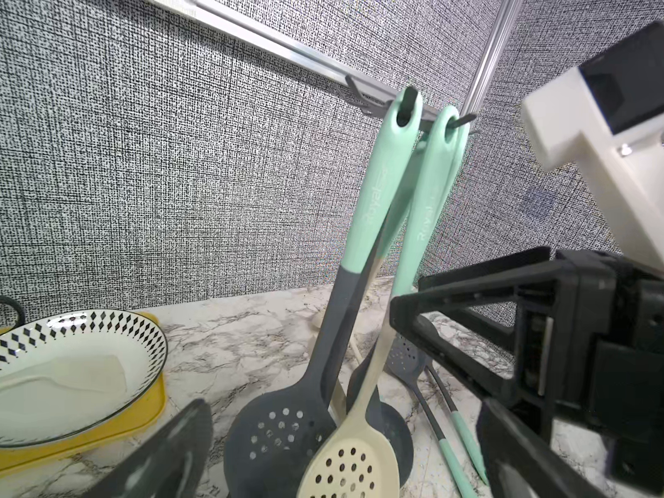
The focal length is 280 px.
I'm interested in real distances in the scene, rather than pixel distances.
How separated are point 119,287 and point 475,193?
88.0cm

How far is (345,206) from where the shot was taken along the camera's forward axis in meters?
0.738

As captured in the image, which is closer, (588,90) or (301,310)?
(588,90)

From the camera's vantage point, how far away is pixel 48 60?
0.374 metres

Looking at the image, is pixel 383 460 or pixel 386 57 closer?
pixel 383 460

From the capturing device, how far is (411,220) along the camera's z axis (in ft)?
0.561

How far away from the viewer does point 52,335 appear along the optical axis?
40.1cm

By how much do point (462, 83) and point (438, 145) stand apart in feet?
2.479

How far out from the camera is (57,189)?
0.423m

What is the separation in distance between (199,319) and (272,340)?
0.468 ft

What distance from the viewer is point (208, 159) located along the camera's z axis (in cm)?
51.4

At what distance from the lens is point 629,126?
0.342 ft

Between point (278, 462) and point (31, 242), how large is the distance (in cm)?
48.5

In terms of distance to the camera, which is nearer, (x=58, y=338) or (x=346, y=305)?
(x=346, y=305)

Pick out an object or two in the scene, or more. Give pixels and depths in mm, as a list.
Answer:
- dark grey skimmer (277, 431): 236 mm

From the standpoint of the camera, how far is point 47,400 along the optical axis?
0.334 metres

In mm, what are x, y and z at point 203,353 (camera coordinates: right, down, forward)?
(-213, 164, 468)

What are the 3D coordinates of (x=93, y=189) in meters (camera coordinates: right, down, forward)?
(-0.371, -0.087, 0.445)
